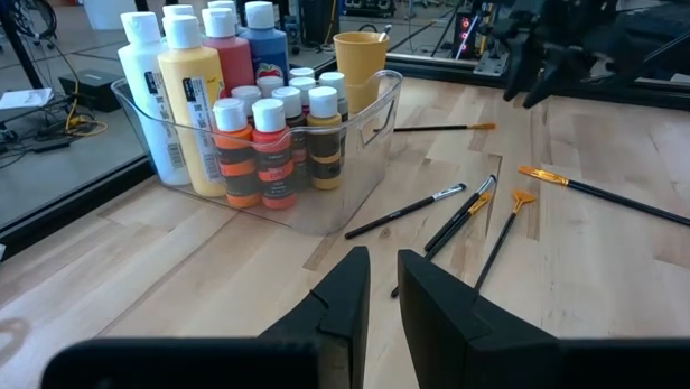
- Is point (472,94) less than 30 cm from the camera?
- no
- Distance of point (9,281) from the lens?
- 28.9 cm
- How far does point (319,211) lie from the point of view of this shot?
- 34.2 cm
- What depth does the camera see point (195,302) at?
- 26.4 cm
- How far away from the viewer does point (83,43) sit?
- 385.6 cm
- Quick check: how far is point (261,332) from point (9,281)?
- 21.7 cm
